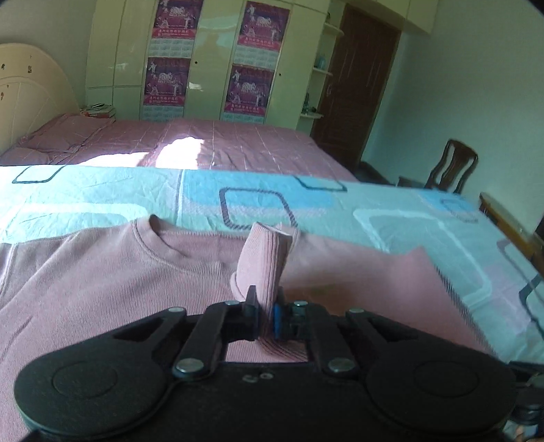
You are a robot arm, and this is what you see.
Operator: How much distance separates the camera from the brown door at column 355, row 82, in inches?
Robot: 108.0in
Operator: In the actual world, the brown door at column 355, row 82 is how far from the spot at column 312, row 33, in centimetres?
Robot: 106.2cm
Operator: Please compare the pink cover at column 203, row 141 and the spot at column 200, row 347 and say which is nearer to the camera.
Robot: the spot at column 200, row 347
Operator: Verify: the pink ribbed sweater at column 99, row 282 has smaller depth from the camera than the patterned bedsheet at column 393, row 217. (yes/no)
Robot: yes
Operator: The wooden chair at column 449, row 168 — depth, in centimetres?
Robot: 199.4cm
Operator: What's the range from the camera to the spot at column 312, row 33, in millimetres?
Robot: 1911mm
